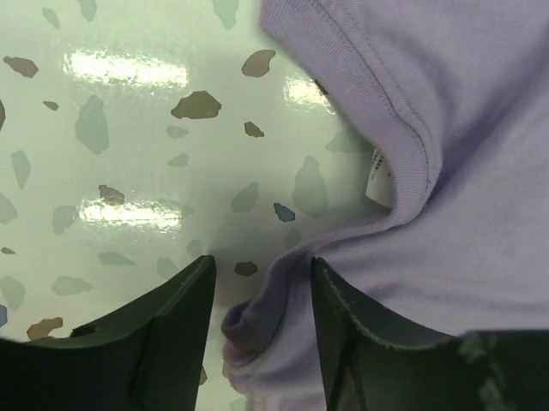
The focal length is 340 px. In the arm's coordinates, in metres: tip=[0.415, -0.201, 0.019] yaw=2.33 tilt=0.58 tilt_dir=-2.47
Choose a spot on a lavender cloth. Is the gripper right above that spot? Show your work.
Lavender cloth: at (439, 79)
Spot straight below the gripper: (261, 258)
Error right in the image ≈ 0.072 m
Error up in the image ≈ 0.079 m
Image right, in the arm's axes = (cos(yaw), sin(yaw)) = (cos(2.33), sin(2.33)) = (-0.688, 0.725)
Image up, in the arm's axes = (-sin(yaw), cos(yaw)) = (-0.725, -0.688)
Move = error right * image right + error up * image up = 0.072 * (-0.688, 0.725) + 0.079 * (-0.725, -0.688) = (-0.107, -0.002) m
Target = tip + move = (0.415, -0.201) + (-0.107, -0.002) = (0.308, -0.203) m
Distance to move = sqrt((-0.107)^2 + (-0.002)^2) = 0.107 m
Lined up (within 0.02 m)? 0.107 >= 0.02, so no
